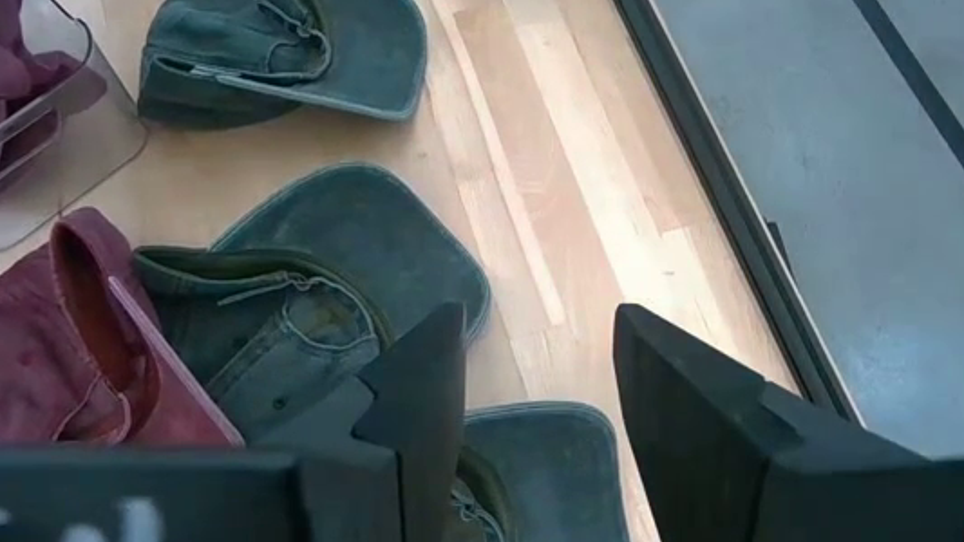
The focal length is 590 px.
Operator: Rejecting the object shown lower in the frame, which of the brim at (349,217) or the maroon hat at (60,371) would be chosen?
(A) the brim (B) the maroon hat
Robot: (A) the brim
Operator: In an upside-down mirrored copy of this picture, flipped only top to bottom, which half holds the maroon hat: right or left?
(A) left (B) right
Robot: (A) left
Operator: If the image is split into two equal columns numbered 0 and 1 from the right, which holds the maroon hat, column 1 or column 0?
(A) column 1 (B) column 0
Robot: (A) column 1
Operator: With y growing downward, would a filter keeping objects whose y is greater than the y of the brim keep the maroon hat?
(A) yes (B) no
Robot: (A) yes
